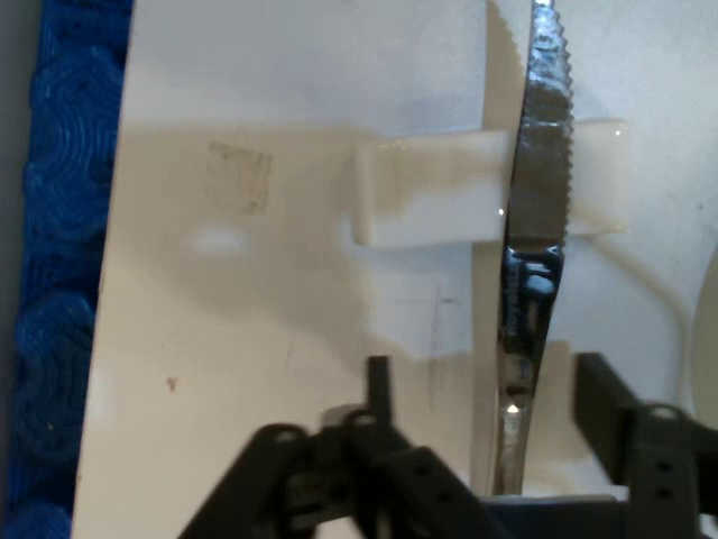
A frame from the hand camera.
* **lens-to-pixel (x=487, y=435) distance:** 0.224 m
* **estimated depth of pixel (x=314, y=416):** 0.224 m
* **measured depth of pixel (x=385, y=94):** 0.203 m
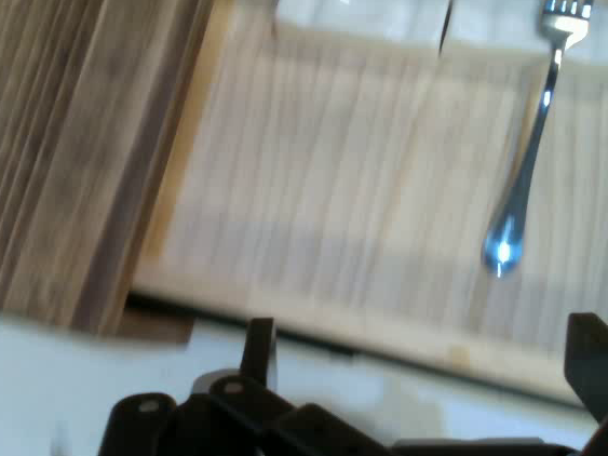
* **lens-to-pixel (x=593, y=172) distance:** 0.394 m
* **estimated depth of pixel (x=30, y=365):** 0.432 m
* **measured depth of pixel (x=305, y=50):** 0.424 m
